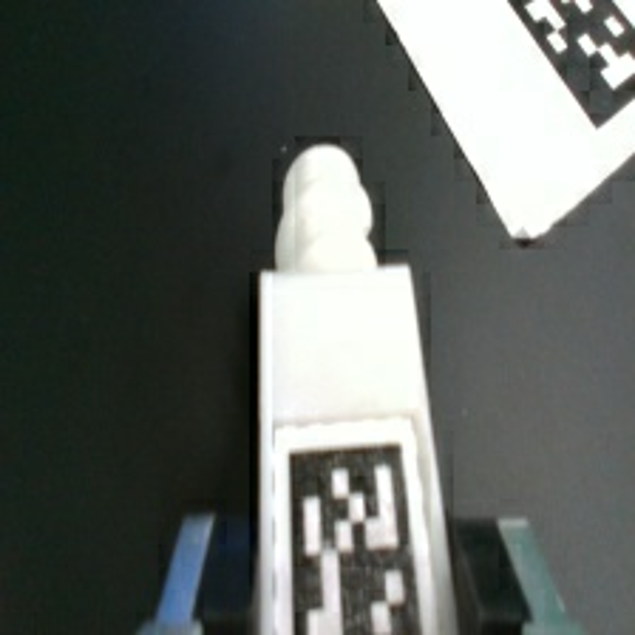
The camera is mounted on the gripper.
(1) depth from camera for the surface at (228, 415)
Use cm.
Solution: Around 11.1 cm.
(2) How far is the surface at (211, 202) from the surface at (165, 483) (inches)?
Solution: Best guess: 2.0 in.
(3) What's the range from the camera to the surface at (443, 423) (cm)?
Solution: Somewhere near 11.7 cm.
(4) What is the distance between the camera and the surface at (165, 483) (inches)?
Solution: Approximately 4.1 in.
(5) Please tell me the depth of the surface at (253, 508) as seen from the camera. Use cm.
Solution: It's roughly 10.4 cm from the lens.
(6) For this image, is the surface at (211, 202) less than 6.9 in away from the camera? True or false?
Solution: True.
